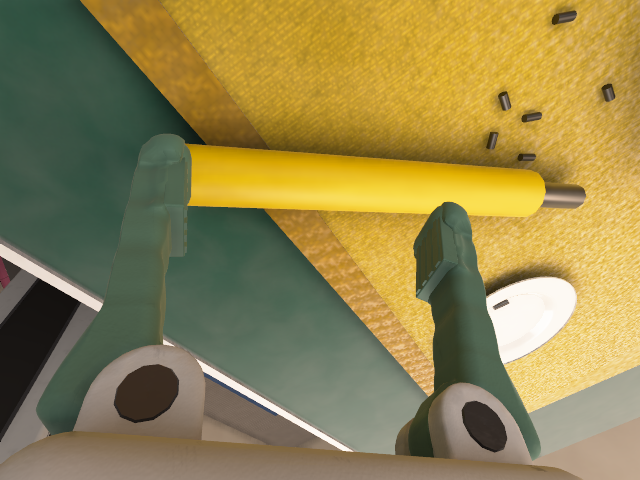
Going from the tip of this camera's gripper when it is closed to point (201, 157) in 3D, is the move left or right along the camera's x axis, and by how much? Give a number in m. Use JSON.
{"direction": "left", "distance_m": 0.062}

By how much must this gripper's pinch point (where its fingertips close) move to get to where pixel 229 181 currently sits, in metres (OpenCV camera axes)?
(-0.048, -0.015, 0.038)

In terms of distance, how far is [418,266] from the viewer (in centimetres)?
12.9

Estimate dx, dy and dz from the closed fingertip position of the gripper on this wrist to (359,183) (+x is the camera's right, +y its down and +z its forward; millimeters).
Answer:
(26, -17, 54)

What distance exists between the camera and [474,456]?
0.058m

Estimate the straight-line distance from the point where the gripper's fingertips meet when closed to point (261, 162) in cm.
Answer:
5.8

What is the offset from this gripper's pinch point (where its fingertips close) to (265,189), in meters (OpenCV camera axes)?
(-0.029, -0.011, 0.043)

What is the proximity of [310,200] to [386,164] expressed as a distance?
5.4 centimetres

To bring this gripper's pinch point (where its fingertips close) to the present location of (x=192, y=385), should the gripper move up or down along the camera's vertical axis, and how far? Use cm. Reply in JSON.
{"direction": "down", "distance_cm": 4.3}

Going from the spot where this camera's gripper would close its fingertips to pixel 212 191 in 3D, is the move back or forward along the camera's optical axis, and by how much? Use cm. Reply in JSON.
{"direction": "forward", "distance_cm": 3.9}

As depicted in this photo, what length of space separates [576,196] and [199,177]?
0.892 feet

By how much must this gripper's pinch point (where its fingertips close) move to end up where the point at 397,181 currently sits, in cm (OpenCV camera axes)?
(5.1, -1.9, 6.0)

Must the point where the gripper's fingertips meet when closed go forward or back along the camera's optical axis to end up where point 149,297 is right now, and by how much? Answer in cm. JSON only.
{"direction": "back", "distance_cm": 6.7}

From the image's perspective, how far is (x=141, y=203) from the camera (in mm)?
90

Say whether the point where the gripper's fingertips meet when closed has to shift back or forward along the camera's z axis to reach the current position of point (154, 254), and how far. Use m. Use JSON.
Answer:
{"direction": "back", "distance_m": 0.057}

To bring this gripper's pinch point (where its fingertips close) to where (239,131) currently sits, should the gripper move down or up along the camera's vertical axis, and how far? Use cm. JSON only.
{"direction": "up", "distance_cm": 4.9}

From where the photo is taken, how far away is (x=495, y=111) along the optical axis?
21.5 cm

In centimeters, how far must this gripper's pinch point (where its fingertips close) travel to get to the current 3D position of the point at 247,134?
8.8

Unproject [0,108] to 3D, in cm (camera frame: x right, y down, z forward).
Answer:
(-18.1, -7.5, 17.6)

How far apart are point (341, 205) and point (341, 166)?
0.079ft
